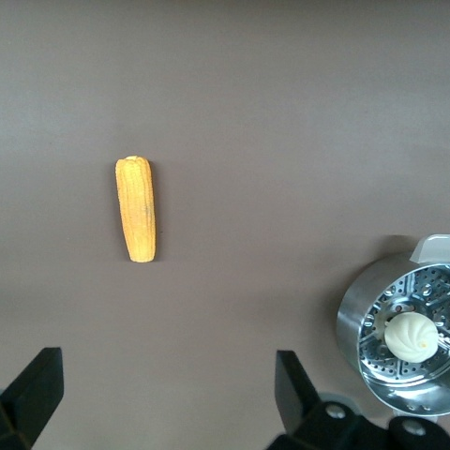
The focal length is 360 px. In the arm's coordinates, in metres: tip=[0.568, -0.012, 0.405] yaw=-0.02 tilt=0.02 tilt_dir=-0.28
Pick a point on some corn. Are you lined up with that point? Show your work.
Corn: pixel (132, 171)
Where the gripper would land: (181, 233)
Offset right in the picture: about -0.066 m
Offset up in the picture: about 0.095 m
Picture right, in the arm's axes = (cos(yaw), sin(yaw)) = (cos(-0.02), sin(-0.02)) = (1.000, -0.020)
Picture up, in the arm's axes = (-sin(yaw), cos(yaw)) = (0.020, 1.000)
Move = offset right * picture right + offset up * picture up = -0.066 * (1.000, -0.020) + 0.095 * (0.020, 1.000) = (-0.064, 0.096) m
New position = tip + move = (0.568, -0.012) + (-0.064, 0.096) = (0.504, 0.084) m
Length of the move = sqrt((-0.064)^2 + 0.096^2) = 0.115 m
Lined up (within 0.02 m)? 0.115 >= 0.02, so no
